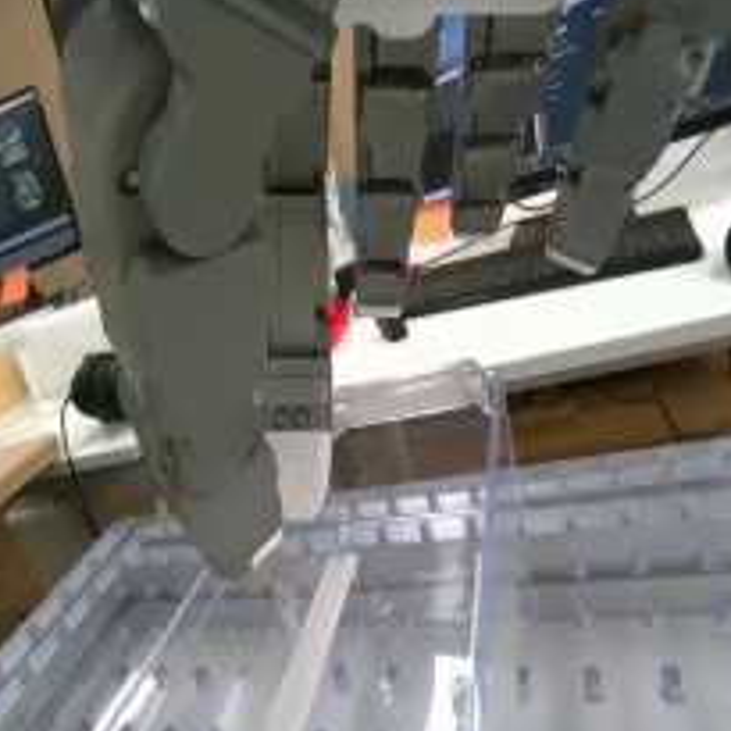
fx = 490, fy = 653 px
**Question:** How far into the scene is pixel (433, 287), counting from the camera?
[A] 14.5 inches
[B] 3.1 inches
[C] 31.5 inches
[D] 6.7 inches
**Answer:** C

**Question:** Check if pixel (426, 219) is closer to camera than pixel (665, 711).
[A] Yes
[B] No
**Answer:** B

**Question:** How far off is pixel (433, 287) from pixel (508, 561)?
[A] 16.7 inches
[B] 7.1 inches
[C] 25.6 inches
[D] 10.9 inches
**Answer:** C

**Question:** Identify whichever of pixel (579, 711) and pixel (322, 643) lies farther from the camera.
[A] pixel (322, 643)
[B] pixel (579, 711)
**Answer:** A

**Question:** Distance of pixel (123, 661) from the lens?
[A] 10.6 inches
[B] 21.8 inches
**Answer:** A

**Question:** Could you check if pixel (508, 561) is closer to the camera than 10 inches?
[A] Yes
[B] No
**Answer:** A

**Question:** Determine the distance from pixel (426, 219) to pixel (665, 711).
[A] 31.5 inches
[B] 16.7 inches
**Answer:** A

